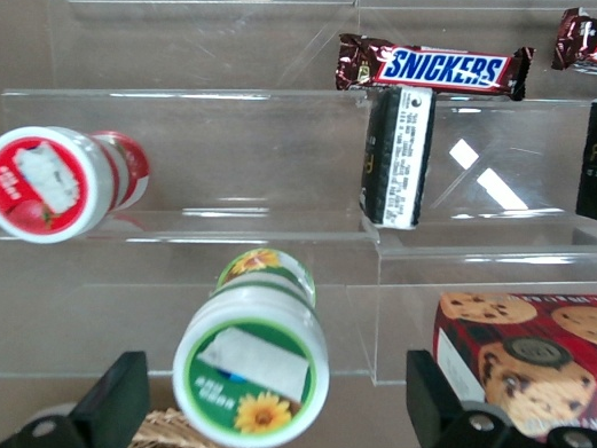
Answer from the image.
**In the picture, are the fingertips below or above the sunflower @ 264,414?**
above

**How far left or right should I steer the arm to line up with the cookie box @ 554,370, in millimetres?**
right 102 millimetres

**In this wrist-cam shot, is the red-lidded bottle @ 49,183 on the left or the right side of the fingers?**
left

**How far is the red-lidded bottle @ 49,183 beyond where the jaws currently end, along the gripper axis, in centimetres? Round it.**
~5 centimetres

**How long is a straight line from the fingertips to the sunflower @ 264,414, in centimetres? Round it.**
~2 centimetres

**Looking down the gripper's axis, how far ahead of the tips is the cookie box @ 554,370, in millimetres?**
~7 millimetres

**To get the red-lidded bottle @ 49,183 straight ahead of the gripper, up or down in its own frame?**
up

